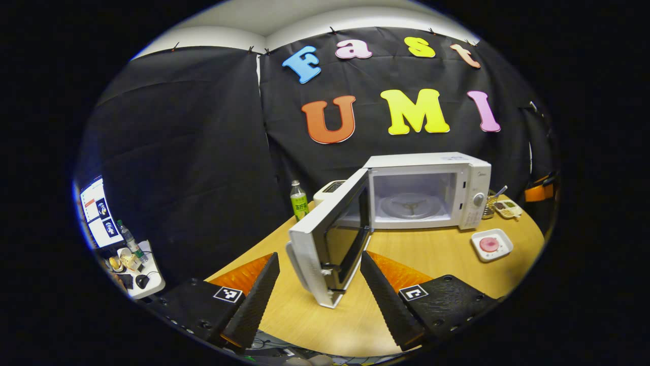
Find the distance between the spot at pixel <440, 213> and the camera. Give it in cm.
About 44.2 centimetres
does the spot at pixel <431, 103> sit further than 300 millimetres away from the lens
Yes
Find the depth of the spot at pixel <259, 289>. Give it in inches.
About 3.2 inches
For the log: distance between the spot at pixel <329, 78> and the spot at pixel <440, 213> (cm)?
About 92.4 centimetres
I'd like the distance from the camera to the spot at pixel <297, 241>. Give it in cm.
About 18.3 centimetres
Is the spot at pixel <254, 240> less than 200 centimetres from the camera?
Yes
